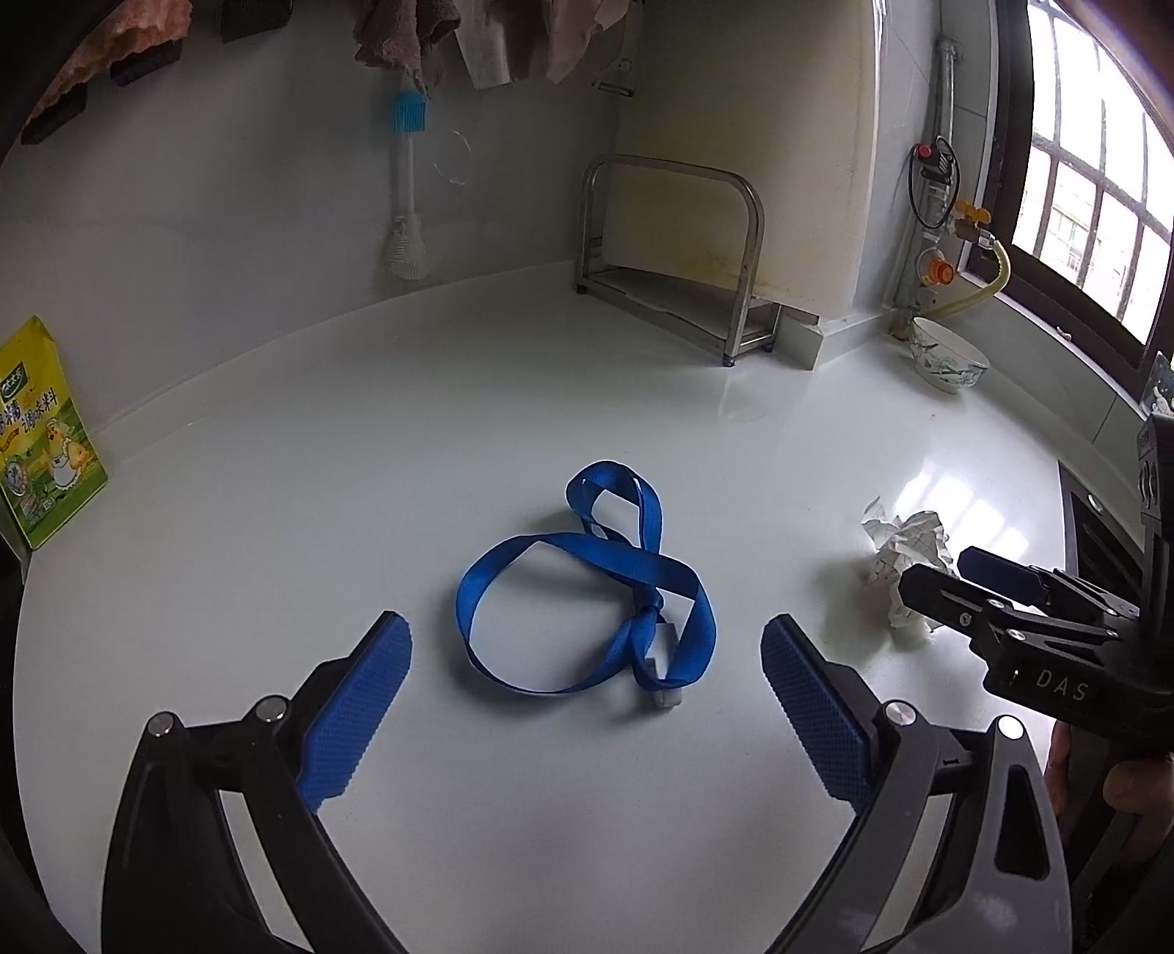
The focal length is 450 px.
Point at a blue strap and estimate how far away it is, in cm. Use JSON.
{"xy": [637, 568], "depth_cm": 19.4}
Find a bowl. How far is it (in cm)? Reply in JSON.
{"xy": [947, 359], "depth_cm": 37.6}
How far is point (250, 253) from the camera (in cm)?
25.1
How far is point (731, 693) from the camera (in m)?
0.168
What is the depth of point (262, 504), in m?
0.224
